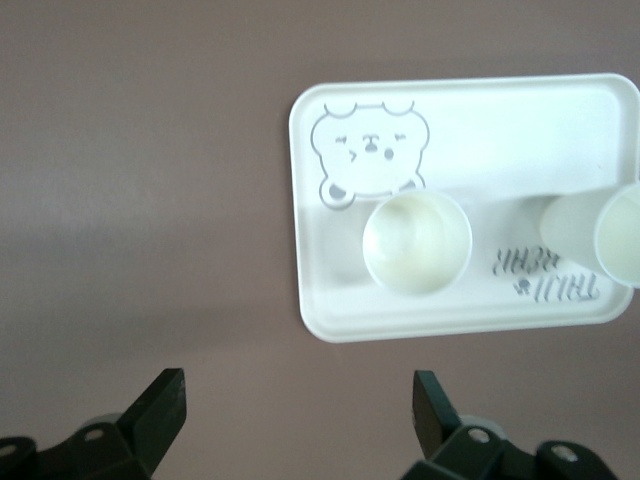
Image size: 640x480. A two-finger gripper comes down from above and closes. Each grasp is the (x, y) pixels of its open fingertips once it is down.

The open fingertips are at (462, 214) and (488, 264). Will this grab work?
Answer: No

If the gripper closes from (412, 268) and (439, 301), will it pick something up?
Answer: Yes

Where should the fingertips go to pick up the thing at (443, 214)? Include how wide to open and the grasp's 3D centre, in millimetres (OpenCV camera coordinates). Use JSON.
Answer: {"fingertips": [[424, 243], [456, 288]], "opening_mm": 45, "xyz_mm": [91, 17, 301]}

